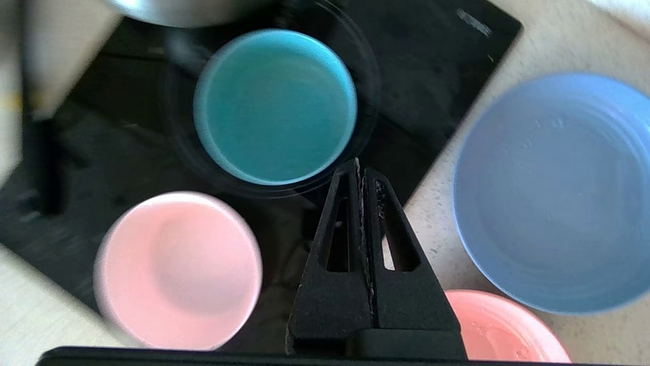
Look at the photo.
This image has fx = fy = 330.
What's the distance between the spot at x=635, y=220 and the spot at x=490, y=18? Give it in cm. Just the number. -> 21.8
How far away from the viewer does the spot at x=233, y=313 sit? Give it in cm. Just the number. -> 26.1
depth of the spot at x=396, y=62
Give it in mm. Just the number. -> 290
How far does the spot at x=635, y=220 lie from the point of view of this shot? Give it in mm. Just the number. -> 285
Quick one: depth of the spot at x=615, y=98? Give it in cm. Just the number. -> 29.0
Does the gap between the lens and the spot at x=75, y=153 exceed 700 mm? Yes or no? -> no
